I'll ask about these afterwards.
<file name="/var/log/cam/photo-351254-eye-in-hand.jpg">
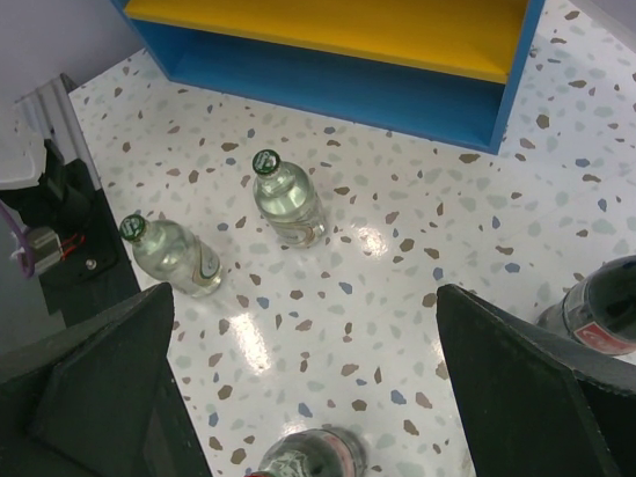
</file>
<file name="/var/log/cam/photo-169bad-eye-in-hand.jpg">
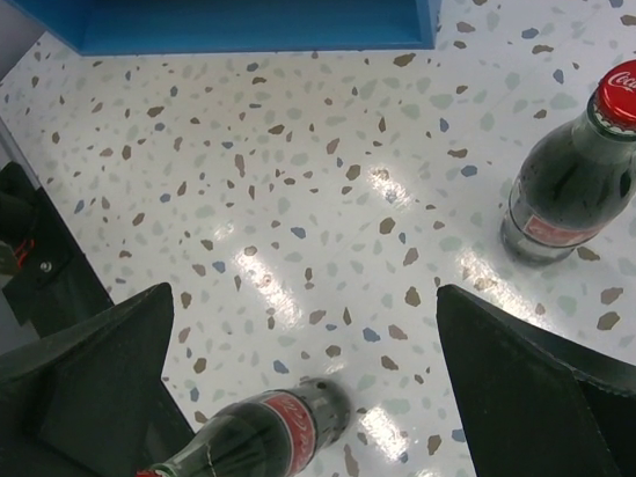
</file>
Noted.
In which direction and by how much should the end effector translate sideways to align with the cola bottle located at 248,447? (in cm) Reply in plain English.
From here, 3.3 centimeters to the left.
